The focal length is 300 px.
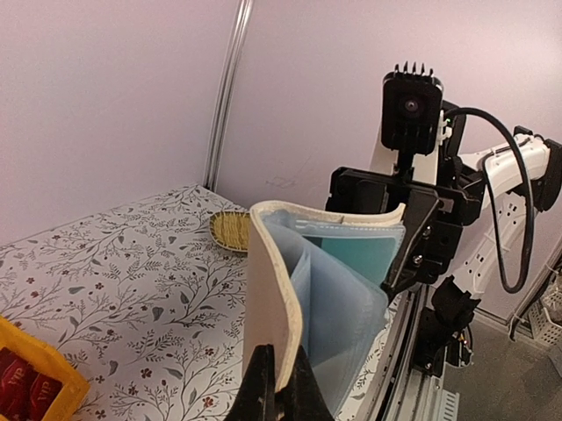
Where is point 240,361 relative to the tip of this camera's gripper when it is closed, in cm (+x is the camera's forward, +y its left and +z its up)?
(31.8, 5.8, -18.5)

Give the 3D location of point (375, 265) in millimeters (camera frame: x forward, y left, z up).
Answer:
(137, -47, -28)

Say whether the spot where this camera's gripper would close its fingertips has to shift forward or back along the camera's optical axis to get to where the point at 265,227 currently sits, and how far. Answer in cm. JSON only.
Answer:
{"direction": "forward", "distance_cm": 2.4}

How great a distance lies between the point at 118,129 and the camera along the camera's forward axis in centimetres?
62.4

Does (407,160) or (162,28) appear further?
(162,28)

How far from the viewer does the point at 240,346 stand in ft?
1.448

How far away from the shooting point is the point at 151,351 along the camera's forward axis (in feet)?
1.260

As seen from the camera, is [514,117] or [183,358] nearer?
[183,358]

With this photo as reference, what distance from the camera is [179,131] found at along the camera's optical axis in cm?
79.9

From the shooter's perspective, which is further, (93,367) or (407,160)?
(93,367)

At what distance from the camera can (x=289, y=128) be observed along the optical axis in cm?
80.9

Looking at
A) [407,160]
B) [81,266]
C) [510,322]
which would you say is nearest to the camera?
[407,160]

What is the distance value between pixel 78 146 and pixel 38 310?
0.358 metres

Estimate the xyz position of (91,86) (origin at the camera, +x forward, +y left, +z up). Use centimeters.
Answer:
(51.6, 39.6, 25.5)

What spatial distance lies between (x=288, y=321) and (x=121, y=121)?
69.9 cm

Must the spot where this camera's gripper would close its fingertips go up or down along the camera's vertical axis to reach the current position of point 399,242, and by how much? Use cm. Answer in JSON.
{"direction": "up", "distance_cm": 3.4}

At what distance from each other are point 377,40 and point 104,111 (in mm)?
656

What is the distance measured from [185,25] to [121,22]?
0.188 meters

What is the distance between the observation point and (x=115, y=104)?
1.932 ft

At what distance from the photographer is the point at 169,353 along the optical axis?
0.392 metres

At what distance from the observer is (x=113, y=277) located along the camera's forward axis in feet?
1.620

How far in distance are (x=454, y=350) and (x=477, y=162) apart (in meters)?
0.420

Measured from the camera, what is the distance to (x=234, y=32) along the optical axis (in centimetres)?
78.8

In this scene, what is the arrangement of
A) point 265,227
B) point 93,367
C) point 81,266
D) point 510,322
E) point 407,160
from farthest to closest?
point 510,322
point 81,266
point 93,367
point 407,160
point 265,227

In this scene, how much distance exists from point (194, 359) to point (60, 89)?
560 mm

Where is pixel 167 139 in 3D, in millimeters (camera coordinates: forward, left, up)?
(776, 307, 184)

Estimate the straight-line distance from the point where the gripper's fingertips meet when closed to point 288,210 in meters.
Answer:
0.061
